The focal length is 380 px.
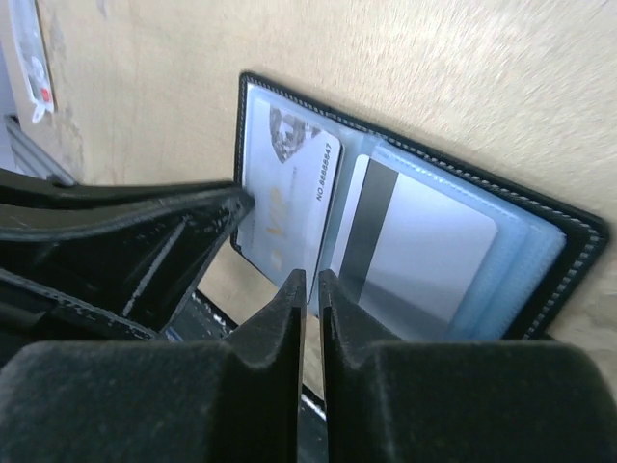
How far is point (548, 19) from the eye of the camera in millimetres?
100

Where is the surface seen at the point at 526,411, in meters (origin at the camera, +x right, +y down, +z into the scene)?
(0.017, 0.014, 0.031)

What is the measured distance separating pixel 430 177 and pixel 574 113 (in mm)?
41

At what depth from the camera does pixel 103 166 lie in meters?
0.36

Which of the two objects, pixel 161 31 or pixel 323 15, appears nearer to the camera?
pixel 323 15

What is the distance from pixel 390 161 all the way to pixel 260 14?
98mm

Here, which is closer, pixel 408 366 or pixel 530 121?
pixel 408 366

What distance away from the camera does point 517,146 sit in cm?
11.3

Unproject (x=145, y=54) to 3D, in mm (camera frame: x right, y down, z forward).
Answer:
(-112, -120, 247)

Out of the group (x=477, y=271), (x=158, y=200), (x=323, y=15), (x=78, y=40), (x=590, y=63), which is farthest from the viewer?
(x=78, y=40)

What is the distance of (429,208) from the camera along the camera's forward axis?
0.402 ft

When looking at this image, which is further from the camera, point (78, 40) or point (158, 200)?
point (78, 40)

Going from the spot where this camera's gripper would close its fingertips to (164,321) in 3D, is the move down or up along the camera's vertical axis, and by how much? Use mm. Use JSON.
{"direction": "down", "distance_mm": 25}

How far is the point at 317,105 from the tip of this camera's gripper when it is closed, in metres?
0.07

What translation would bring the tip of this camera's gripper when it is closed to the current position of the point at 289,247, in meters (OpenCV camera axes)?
(-0.011, -0.011, 0.034)

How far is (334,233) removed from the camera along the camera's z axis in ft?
0.52

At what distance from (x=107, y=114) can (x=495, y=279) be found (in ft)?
1.07

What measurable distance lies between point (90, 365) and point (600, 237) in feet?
0.39

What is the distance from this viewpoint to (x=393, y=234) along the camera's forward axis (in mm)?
135

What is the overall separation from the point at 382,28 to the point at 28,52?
43.0 centimetres

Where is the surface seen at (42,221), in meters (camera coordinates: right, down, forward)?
(-0.099, -0.006, 0.136)

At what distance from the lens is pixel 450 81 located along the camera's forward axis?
0.398 ft

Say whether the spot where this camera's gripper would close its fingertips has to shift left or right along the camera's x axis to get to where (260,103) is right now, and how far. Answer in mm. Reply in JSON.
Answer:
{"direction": "left", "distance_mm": 23}

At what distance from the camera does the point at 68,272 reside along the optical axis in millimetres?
151

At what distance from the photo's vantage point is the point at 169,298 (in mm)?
182

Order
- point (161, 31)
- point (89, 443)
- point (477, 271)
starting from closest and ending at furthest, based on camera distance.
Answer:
point (89, 443) → point (477, 271) → point (161, 31)

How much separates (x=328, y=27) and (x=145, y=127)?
0.18 metres
